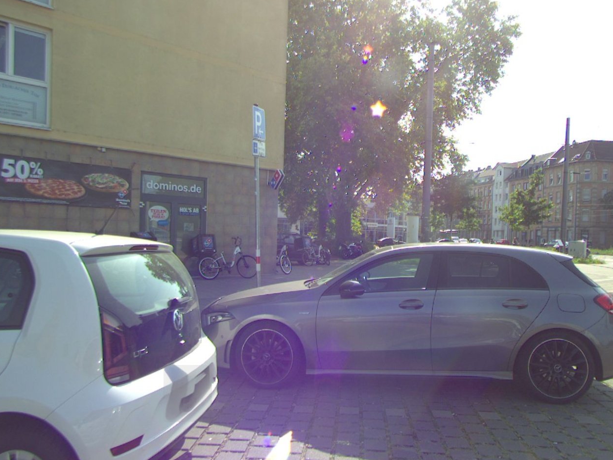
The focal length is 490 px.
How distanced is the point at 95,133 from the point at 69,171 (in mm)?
1111

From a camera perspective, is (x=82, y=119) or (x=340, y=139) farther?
(x=340, y=139)

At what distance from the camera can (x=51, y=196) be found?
11574 mm

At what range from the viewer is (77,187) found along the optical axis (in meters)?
12.0

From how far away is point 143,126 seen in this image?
42.3ft

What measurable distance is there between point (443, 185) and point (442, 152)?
45.4ft

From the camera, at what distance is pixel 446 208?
2541cm

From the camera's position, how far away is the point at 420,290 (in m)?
4.59

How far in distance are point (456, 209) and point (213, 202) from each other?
1536 cm

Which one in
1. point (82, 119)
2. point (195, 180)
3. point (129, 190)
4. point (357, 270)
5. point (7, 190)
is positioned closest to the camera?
point (357, 270)

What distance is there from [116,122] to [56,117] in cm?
139

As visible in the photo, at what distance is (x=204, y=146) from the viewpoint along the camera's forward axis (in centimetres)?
1403

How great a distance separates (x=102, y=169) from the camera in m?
12.3

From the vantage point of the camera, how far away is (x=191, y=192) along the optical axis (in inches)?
548

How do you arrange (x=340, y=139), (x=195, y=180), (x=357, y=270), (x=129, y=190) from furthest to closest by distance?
(x=340, y=139)
(x=195, y=180)
(x=129, y=190)
(x=357, y=270)

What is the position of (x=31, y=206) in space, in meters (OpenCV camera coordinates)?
(-6.33, -0.52, 11.34)

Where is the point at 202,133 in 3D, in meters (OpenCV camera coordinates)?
(-2.97, -2.64, 13.99)

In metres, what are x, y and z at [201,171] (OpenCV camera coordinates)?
(-3.01, -1.62, 14.06)

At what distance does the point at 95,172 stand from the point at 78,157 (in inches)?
20.2

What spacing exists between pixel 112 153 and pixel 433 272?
10.2m

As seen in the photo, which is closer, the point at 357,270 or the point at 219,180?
the point at 357,270

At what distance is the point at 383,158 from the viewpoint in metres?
26.9

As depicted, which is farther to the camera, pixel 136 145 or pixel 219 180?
pixel 219 180
